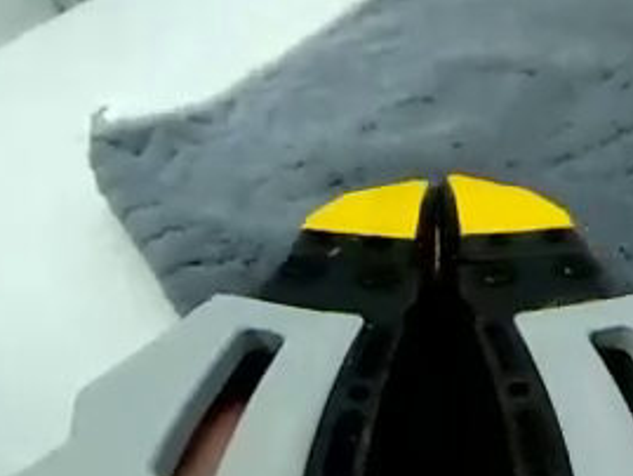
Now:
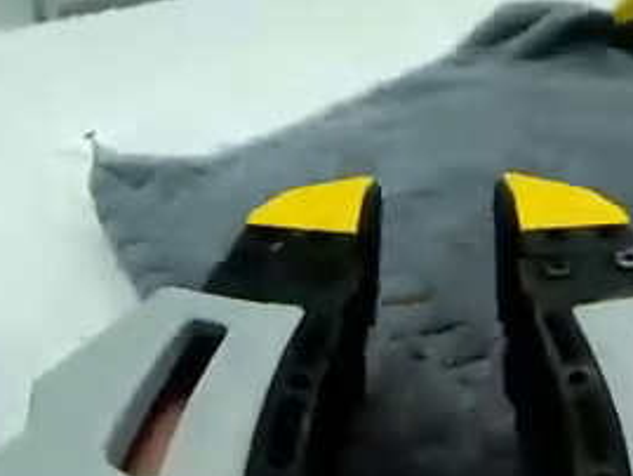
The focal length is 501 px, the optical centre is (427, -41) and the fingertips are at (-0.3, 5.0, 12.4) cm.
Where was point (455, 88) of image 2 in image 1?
out of view
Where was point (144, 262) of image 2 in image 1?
[150, 226]
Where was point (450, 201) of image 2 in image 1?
[452, 103]
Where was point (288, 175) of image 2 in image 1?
[286, 108]
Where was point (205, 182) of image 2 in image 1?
[205, 131]
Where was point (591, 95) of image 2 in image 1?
out of view
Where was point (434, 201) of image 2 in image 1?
[432, 107]
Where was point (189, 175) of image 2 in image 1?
[188, 126]
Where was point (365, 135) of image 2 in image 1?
[363, 49]
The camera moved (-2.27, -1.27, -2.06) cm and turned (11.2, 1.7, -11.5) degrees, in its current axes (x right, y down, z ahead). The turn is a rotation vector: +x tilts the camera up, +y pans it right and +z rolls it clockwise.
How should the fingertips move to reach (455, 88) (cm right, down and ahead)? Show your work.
Same point in image 1: out of view, so can't triangulate
Estimated depth ≈ 33.3 cm
Right of the camera ≈ 1.9 cm
Down from the camera ≈ 8.8 cm
From the fingertips = (right, down, depth) - fingertips = (1.9, 8.8, 33.3) - (-0.3, 5.0, 12.4) = (2.2, 3.8, 20.9) cm
Between the fingers? no
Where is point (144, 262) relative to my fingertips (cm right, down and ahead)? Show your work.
Same point in image 1: (150, 226)
Lens distortion: too large to triangulate
Estimated depth ≈ 14.7 cm
Right of the camera ≈ -11.2 cm
Down from the camera ≈ 12.0 cm
From the fingertips = (right, down, depth) - fingertips = (-11.2, 12.0, 14.7) - (-0.3, 5.0, 12.4) = (-10.9, 7.0, 2.3) cm
Between the fingers? no
